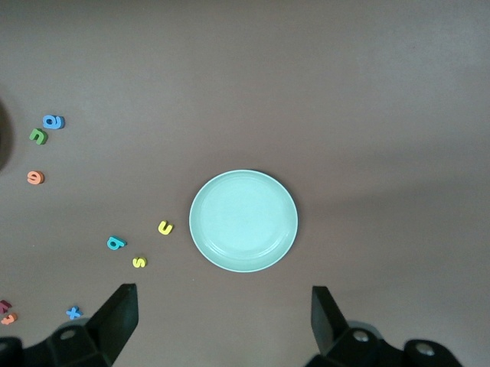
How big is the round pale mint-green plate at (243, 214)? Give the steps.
Actual size ≈ 19.7 cm
Edge pixels: (189, 220), (297, 220)
Apparent size = 297 - 189 = 108 px
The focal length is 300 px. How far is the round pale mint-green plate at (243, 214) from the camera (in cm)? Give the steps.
Depth = focal length × actual size / apparent size = 300 × 19.7 / 108 = 54.7 cm
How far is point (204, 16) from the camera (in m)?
0.488
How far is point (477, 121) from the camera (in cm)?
50.8
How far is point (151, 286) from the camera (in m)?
0.606
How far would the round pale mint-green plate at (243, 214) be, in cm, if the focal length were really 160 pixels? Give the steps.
Depth = focal length × actual size / apparent size = 160 × 19.7 / 108 = 29.2 cm
